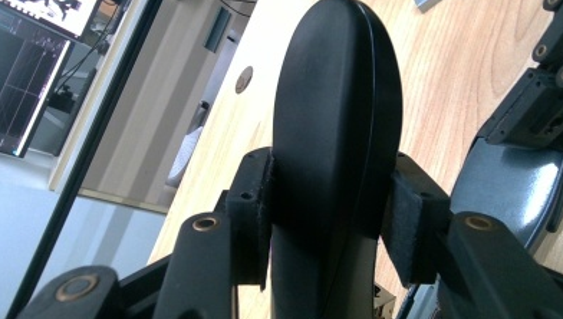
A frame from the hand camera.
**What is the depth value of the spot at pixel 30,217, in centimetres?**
118.6 cm.

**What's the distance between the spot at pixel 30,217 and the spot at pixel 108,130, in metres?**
0.422 m.

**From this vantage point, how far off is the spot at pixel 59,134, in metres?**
1.827 m.

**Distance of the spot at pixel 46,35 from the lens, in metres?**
1.475 m.

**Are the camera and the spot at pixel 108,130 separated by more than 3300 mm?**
No.

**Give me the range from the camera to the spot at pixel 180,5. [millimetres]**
1365 mm.

